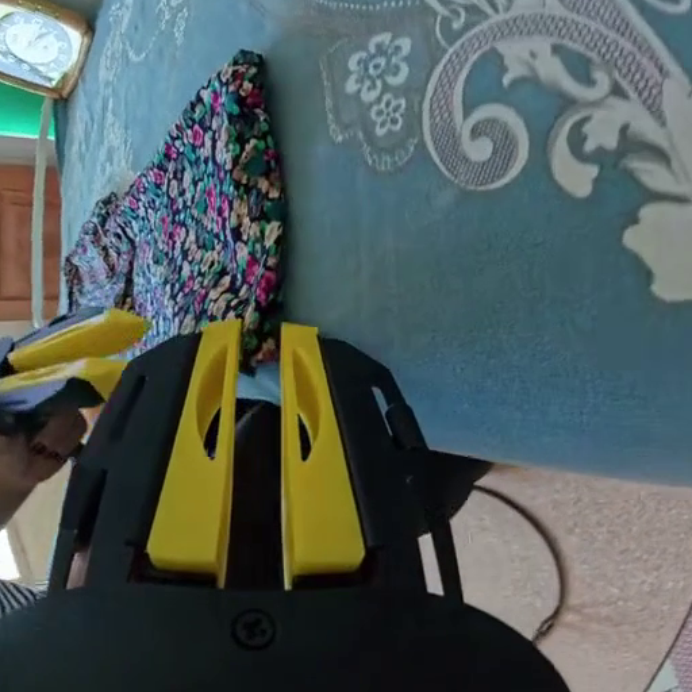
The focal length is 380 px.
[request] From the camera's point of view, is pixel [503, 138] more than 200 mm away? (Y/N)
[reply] N
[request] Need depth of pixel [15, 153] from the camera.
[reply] 1346 mm
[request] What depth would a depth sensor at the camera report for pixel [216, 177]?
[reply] 232 mm
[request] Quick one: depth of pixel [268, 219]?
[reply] 196 mm
